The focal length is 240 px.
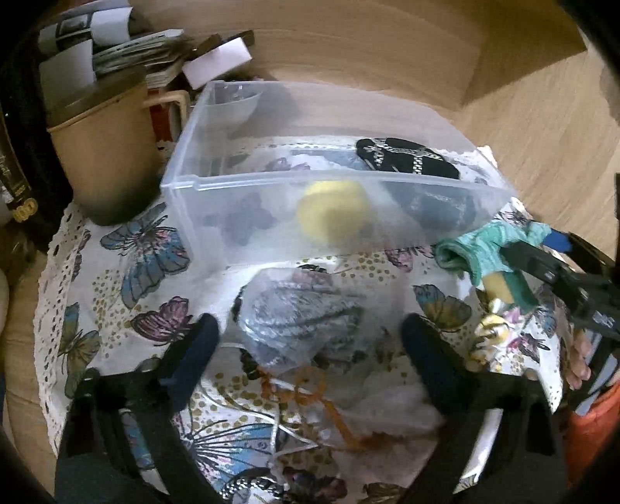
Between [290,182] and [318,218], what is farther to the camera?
[318,218]

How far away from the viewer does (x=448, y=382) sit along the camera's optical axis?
0.062 meters

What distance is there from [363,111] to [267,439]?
296 mm

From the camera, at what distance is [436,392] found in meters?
0.067

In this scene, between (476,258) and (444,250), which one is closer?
(476,258)

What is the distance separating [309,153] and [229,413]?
236mm

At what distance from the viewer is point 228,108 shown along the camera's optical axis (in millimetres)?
193

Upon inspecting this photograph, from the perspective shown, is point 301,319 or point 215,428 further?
point 301,319

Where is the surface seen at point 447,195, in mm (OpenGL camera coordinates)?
(86, 35, -129)

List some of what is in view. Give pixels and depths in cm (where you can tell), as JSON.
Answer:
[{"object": "clear plastic bin", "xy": [271, 182]}, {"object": "yellow sponge", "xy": [333, 215], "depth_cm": 12.5}, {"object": "tan lidded mug", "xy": [104, 143]}, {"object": "clear plastic bag", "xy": [305, 314]}, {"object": "butterfly-print cloth", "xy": [128, 271], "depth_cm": 12.5}]

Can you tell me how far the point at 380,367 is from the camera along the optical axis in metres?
0.122

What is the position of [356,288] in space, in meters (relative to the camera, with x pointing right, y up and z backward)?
(0.030, -0.024, -0.152)

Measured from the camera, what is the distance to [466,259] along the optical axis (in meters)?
0.142

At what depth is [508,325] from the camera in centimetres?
9.3

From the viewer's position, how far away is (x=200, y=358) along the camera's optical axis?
87 mm

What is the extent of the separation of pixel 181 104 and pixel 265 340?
0.164 m

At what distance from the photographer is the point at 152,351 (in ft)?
0.338

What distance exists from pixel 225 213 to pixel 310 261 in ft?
0.240
